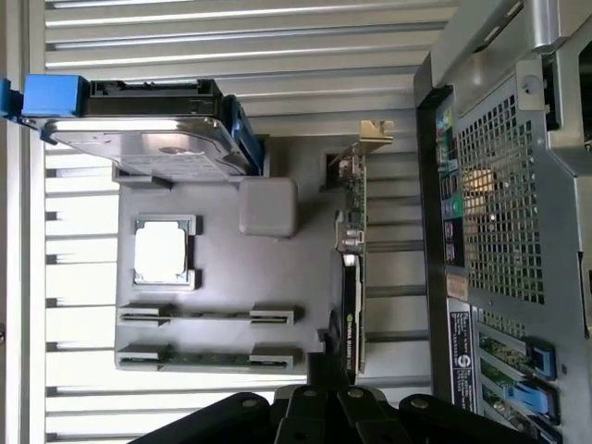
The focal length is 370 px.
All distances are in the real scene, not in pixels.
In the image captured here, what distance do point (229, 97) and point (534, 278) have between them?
0.603ft

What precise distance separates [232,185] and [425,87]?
0.179 metres

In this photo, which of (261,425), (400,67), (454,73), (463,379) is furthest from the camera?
(400,67)

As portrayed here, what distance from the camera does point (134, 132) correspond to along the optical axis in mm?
183

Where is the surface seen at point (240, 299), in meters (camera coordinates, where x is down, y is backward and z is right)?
(0.063, -0.316, -0.048)

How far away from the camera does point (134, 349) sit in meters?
0.304

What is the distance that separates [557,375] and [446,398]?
0.150 metres

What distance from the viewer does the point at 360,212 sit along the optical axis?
0.249 metres

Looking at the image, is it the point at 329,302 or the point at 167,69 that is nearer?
the point at 329,302

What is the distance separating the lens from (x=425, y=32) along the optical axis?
1.085 feet

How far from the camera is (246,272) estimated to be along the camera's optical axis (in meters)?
0.317

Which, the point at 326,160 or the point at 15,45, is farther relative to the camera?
the point at 15,45

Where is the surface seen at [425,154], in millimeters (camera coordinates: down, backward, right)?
(-62, -310, 111)

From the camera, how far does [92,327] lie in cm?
32.7

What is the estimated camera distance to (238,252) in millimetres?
318

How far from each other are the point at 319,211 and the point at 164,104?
0.172 metres

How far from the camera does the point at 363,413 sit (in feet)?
0.314

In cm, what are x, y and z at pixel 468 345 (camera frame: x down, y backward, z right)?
(9.9, -29.9, 14.3)

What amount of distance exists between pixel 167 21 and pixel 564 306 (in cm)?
38.3

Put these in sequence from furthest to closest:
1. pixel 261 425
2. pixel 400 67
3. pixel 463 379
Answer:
pixel 400 67, pixel 463 379, pixel 261 425

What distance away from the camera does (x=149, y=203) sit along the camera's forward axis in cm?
32.3

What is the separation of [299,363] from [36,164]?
304 mm
